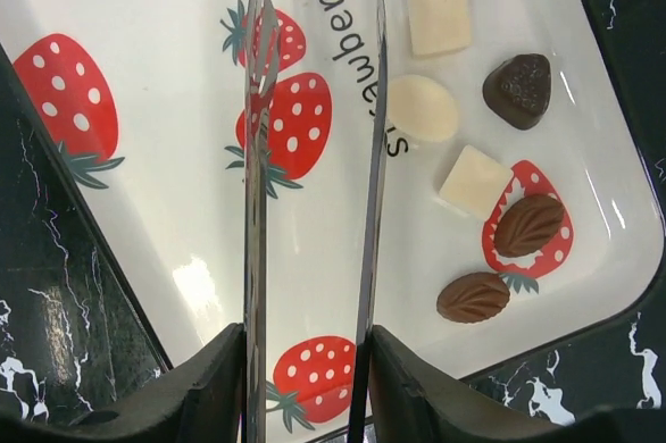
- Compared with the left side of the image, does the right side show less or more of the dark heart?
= more
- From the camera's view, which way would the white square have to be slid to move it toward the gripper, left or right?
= left
